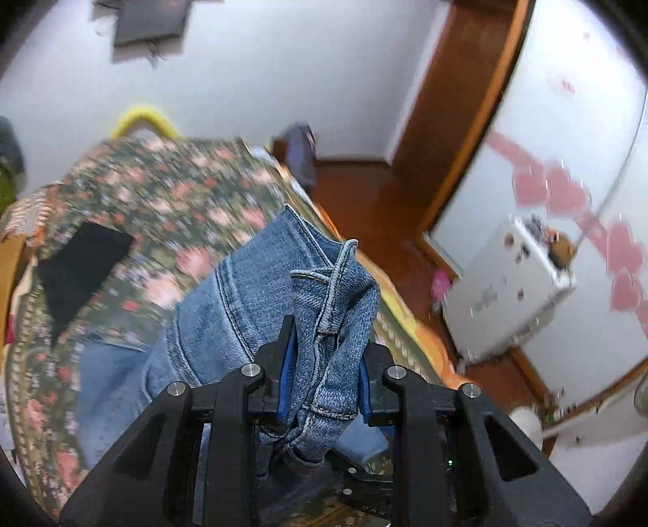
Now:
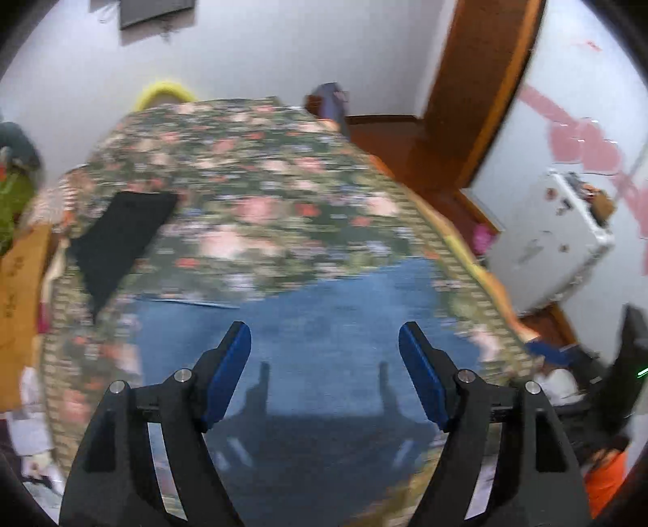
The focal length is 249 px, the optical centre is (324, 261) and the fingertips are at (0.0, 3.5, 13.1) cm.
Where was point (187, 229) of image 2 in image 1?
[134, 274]
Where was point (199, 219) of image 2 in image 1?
[145, 265]
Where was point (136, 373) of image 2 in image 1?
[82, 395]
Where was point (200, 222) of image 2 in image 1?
[146, 268]
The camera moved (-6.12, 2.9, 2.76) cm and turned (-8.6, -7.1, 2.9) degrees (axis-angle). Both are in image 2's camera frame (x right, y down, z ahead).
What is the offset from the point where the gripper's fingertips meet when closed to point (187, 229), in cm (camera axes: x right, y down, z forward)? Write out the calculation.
Same point in image 1: (134, 274)
Lens distortion: too large to triangulate
Depth ≈ 29.3 cm
Right of the camera ≈ -18.2 cm
Down from the camera ≈ -4.2 cm
From the fingertips = (right, down, depth) − fingertips = (-18.2, -4.2, 29.3) − (0.0, 3.5, 13.1) = (-18.2, -7.7, 16.2) cm
Would the fingertips close on that exact spot? no
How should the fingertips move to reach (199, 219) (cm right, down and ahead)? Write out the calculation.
Same point in image 1: (145, 265)
Lens distortion: too large to triangulate
Depth ≈ 30.4 cm
Right of the camera ≈ -17.0 cm
Down from the camera ≈ -5.6 cm
From the fingertips = (right, down, depth) − fingertips = (-17.0, -5.6, 30.4) − (0.0, 3.5, 13.1) = (-17.0, -9.1, 17.3) cm
Would the fingertips close on that exact spot? no
